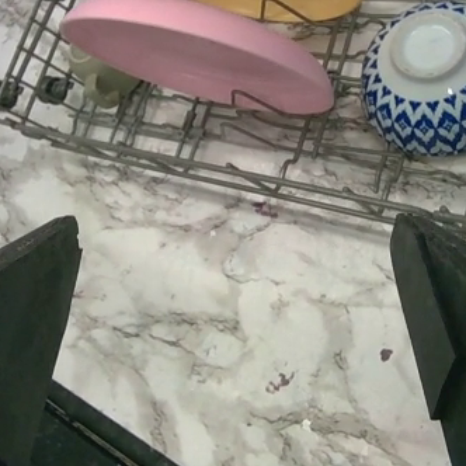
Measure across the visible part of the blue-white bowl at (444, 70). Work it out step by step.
Physical span ≈ 10.6 cm
Edge pixels: (444, 2), (444, 155)
Span in the image = 155 − 2 = 153 px
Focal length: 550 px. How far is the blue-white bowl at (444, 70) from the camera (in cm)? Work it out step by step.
Distance from the camera = focal length × physical span ÷ span in the image = 550 × 10.6 ÷ 153 = 38.1 cm
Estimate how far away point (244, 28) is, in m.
0.315
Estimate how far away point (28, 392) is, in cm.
11.6
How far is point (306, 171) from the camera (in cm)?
44.8
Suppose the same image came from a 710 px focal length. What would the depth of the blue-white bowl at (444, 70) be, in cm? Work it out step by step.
Distance from the camera = focal length × physical span ÷ span in the image = 710 × 10.6 ÷ 153 = 49.2 cm
